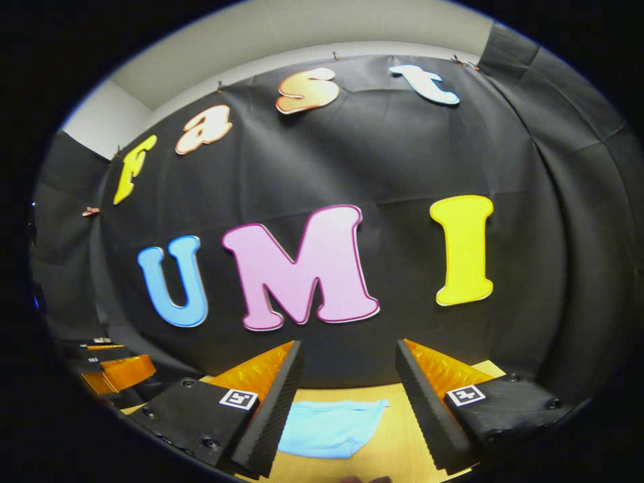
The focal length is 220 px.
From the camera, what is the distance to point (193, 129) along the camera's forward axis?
609 millimetres

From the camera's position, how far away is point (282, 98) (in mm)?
570

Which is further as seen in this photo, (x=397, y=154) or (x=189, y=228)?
(x=189, y=228)

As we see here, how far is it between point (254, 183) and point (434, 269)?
530mm

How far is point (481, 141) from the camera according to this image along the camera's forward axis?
0.41 m

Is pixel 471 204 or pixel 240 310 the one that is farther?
pixel 240 310

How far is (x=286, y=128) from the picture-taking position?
21.87 inches

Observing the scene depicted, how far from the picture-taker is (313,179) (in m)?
0.53

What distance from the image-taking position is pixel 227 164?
58.3 cm

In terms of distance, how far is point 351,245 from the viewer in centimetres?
49.8

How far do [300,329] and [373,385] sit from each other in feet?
0.98

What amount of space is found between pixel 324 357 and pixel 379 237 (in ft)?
1.30

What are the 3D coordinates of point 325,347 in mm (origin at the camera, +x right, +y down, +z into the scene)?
(3, 320, 513)

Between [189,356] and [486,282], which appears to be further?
[189,356]

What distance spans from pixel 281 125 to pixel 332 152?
21.0 centimetres

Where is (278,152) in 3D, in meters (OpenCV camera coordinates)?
(-0.127, -0.282, 0.550)

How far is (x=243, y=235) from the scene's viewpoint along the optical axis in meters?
0.56

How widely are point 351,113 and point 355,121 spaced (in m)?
0.04

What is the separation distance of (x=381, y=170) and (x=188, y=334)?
0.81 m

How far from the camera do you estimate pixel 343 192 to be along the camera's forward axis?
508 mm

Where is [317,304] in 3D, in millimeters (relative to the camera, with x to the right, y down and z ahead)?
(-13, 177, 511)
